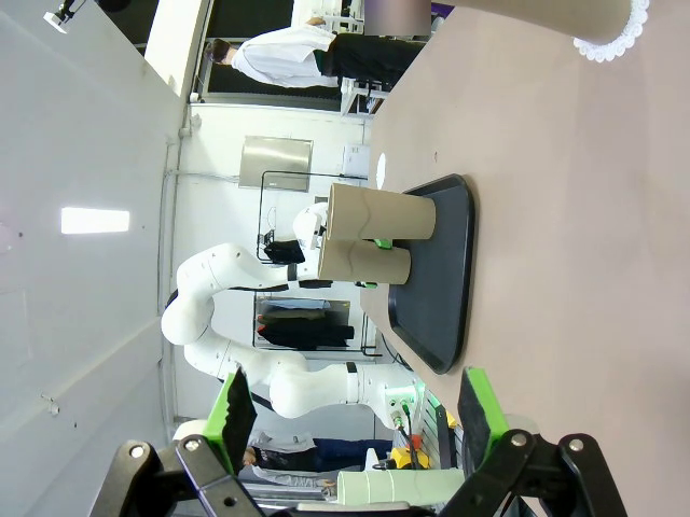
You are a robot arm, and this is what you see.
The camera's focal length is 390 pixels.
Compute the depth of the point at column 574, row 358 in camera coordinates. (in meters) 0.261m
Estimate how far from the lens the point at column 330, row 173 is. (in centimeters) 433.7cm
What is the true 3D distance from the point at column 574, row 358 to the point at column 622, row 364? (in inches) 2.1in
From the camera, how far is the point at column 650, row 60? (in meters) 0.173m
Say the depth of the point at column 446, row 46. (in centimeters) 53.6cm
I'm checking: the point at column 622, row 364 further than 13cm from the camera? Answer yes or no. Yes
